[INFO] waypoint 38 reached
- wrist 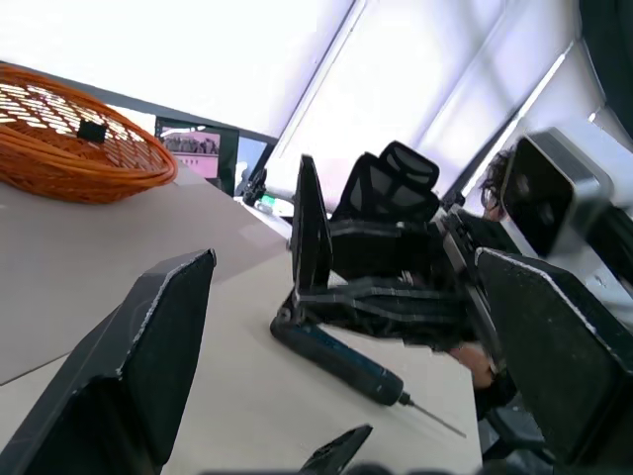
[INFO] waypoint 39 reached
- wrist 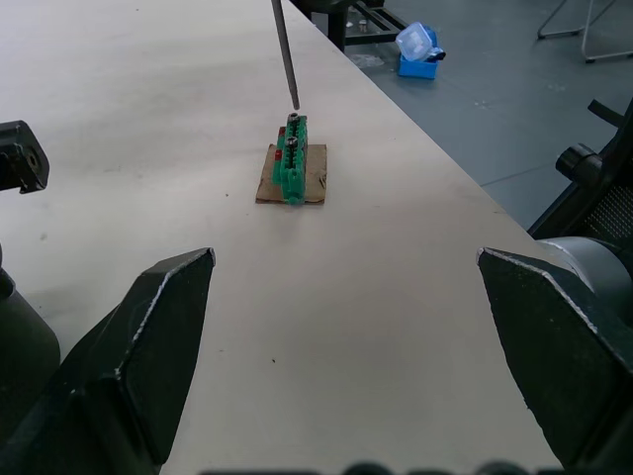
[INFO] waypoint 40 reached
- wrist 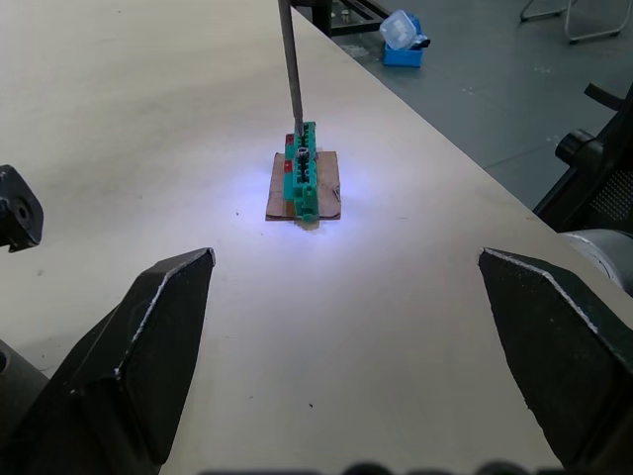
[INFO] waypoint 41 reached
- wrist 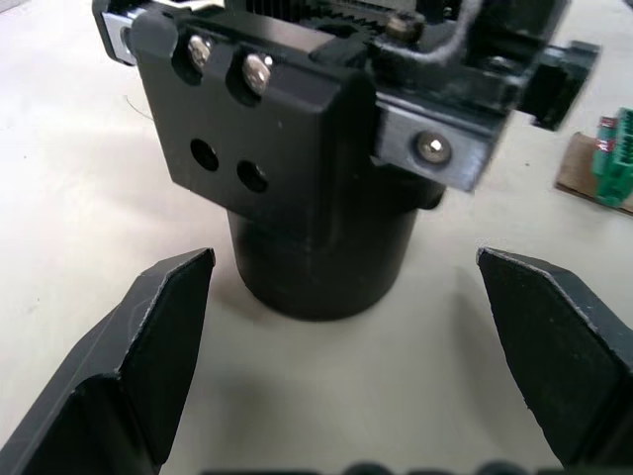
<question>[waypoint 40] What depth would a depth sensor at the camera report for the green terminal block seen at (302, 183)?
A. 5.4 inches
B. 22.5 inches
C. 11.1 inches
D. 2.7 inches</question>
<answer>A.</answer>
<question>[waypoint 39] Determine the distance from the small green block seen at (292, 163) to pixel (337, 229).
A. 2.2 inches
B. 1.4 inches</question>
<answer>B.</answer>
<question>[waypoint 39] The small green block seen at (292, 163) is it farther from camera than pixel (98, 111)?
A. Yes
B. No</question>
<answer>B.</answer>
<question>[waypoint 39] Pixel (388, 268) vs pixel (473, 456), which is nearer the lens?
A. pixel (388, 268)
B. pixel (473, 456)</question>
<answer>B.</answer>
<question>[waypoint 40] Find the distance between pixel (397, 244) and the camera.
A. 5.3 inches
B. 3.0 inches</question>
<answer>A.</answer>
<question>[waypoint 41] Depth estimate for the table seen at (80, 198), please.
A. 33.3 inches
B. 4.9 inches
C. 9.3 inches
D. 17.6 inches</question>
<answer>B.</answer>
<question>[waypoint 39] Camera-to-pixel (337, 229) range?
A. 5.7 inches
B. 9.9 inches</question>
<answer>A.</answer>
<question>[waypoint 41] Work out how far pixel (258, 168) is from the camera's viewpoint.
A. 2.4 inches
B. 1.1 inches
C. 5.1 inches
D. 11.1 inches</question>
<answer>A.</answer>
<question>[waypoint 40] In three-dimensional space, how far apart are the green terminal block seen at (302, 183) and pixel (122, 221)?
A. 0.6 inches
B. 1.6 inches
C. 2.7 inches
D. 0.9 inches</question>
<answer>C.</answer>
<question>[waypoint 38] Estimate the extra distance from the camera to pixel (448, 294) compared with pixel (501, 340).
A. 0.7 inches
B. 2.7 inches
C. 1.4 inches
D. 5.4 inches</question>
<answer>B.</answer>
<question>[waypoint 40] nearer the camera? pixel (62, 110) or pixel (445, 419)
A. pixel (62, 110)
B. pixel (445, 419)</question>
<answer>B.</answer>
